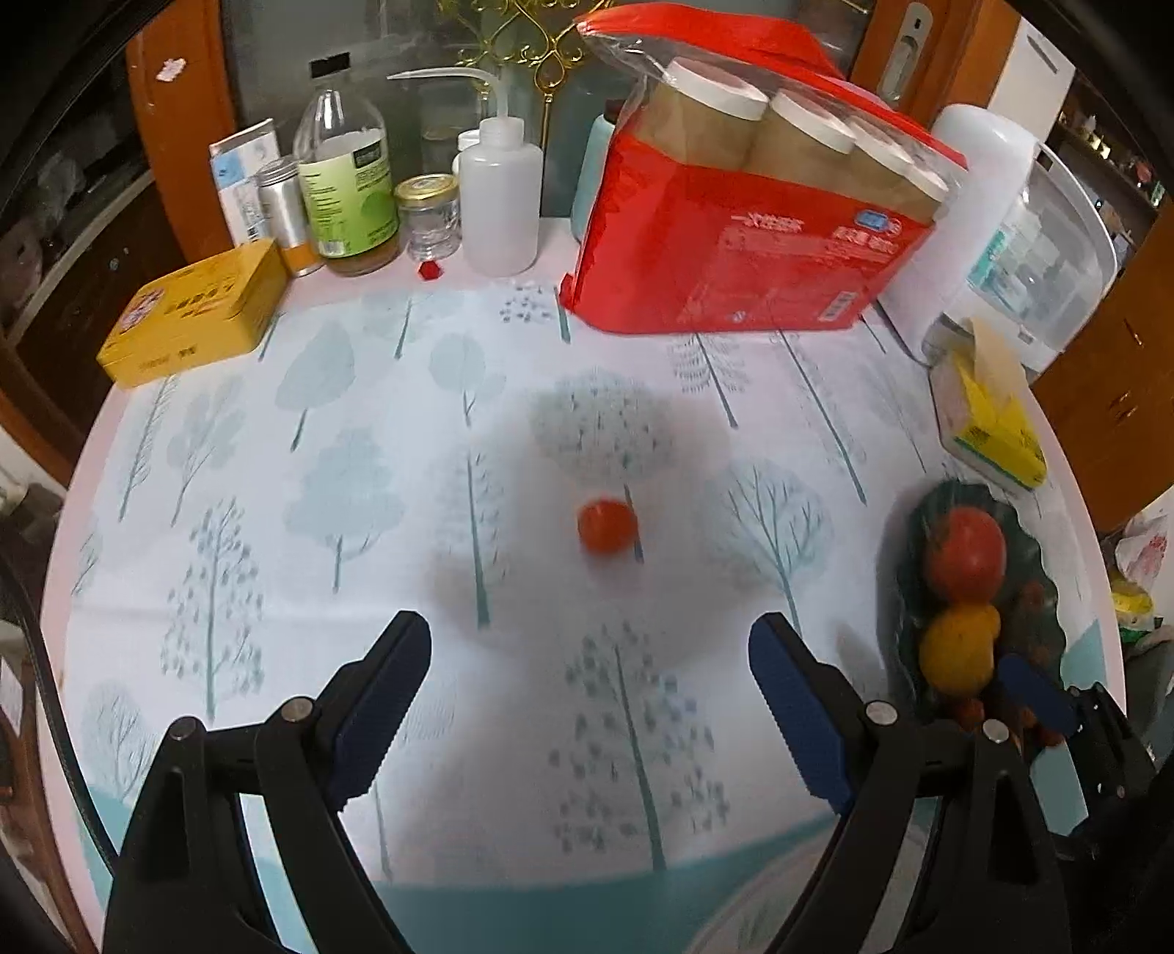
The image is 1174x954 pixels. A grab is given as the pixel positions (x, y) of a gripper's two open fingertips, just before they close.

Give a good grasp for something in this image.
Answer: [[598, 497], [612, 578]]

